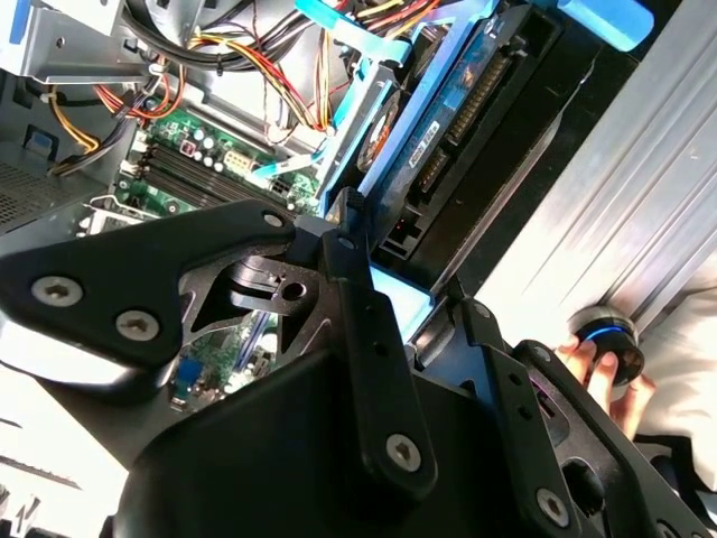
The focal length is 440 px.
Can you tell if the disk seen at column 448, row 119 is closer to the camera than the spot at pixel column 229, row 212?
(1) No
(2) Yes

(1)

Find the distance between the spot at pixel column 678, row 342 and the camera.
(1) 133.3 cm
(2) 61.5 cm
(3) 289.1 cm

(2)

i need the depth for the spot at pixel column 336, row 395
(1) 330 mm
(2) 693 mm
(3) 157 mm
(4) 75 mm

(4)

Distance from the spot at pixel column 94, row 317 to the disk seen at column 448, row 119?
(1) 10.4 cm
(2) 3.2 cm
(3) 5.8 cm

(1)

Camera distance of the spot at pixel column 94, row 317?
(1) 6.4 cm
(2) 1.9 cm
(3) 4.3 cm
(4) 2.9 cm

(1)

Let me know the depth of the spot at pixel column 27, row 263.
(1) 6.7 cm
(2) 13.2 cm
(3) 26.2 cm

(1)

